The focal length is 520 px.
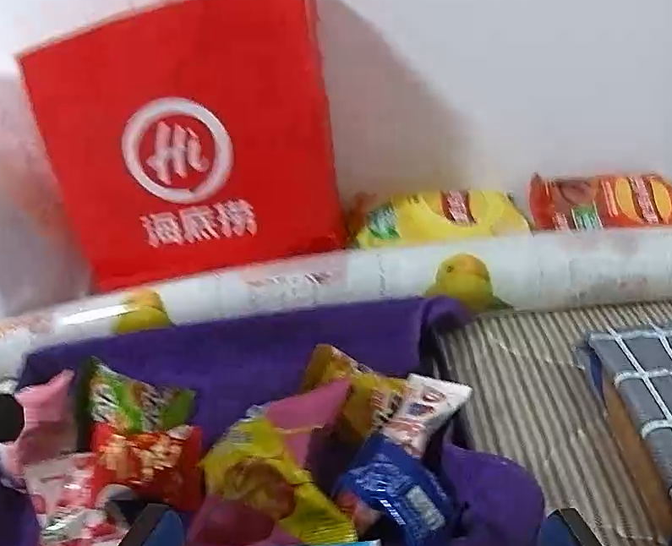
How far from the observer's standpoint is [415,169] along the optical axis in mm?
520

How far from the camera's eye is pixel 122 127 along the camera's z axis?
370mm

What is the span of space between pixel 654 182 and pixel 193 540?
525mm

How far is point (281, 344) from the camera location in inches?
15.15

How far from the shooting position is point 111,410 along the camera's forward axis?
0.31 metres

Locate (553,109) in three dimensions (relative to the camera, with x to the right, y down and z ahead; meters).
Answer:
(0.215, -0.175, 0.483)

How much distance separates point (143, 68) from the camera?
34.7 centimetres

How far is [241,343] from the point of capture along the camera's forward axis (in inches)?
15.24

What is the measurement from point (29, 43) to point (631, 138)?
0.63 meters

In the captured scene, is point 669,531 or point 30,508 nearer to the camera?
point 669,531

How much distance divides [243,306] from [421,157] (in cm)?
24.4

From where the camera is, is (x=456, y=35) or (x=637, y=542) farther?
(x=456, y=35)

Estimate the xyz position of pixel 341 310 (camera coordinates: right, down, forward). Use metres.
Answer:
(0.004, 0.028, 0.385)

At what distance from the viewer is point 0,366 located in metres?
0.40

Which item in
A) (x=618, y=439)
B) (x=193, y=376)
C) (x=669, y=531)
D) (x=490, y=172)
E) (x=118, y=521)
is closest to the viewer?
(x=669, y=531)

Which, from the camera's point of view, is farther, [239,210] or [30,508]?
[239,210]

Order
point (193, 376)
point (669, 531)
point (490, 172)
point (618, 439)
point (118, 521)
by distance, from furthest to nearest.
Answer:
point (490, 172) → point (193, 376) → point (618, 439) → point (118, 521) → point (669, 531)

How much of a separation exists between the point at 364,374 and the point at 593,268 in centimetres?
21.6

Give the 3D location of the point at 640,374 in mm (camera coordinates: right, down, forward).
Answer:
(191, 56, 283)

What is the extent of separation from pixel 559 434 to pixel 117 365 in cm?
33.5

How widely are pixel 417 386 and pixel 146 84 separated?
288 millimetres

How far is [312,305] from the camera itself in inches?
15.25

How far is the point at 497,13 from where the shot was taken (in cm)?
43.6
